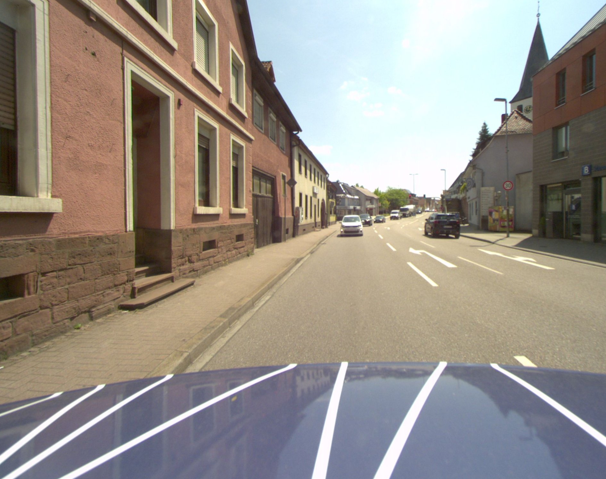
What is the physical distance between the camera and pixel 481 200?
21.9 meters

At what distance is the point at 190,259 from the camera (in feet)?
21.9

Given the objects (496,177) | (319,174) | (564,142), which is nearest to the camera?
(564,142)

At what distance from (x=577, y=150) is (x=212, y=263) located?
16.7 metres

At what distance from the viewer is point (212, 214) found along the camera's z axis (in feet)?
24.4

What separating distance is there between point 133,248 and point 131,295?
2.51ft

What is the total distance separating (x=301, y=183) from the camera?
19.5 meters

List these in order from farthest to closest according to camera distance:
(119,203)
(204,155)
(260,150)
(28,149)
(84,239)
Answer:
(260,150)
(204,155)
(119,203)
(84,239)
(28,149)

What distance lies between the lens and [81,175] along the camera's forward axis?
4072 millimetres

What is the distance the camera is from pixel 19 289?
3.46m

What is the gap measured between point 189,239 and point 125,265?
1.77 meters

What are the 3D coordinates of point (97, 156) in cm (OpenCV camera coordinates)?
(-271, -114, 429)

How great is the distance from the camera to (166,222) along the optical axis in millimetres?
5819

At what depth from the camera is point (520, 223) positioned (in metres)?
20.7

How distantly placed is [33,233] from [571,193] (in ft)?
61.8

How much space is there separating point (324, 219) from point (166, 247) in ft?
91.4

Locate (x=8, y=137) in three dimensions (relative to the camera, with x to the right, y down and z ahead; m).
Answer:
(-2.99, -1.07, 3.43)

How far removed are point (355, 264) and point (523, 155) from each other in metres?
20.7

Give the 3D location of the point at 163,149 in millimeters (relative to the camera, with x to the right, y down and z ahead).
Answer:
(-2497, -1689, 5683)

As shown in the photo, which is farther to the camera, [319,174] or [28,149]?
[319,174]

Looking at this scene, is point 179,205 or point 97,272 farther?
point 179,205

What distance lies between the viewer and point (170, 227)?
594cm
